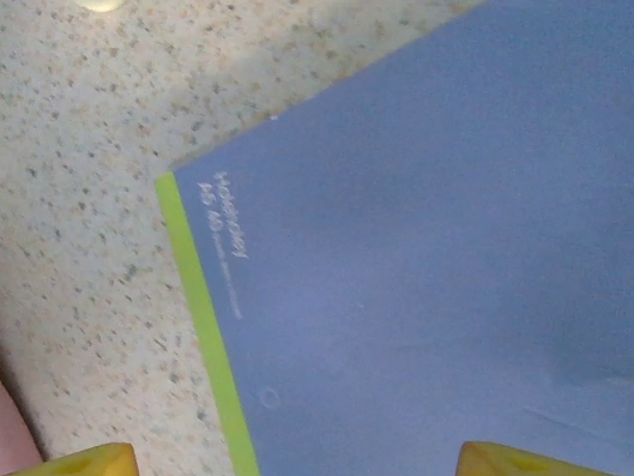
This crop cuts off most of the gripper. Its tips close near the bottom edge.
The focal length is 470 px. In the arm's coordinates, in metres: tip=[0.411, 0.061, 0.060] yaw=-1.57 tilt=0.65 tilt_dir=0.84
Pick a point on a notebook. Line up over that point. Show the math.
Notebook: pixel (424, 260)
Going straight down, the gripper lands at: (377, 405)
Gap right in the image ~ 0.013 m
Gap up in the image ~ 0.041 m
Image right, in the arm's axes = (cos(yaw), sin(yaw)) = (cos(-1.57), sin(-1.57)) = (0.001, -1.000)
Image up, in the arm's axes = (-sin(yaw), cos(yaw)) = (1.000, 0.001)
Move = gap right * image right + gap up * image up = 0.013 * (0.001, -1.000) + 0.041 * (1.000, 0.001) = (0.041, -0.013) m
New position = tip + move = (0.411, 0.061) + (0.041, -0.013) = (0.452, 0.048) m
Distance to move = sqrt(0.041**2 + (-0.013)**2) = 0.043 m
Lined up to begin with (within 0.02 m)? 0.043 >= 0.02, so no
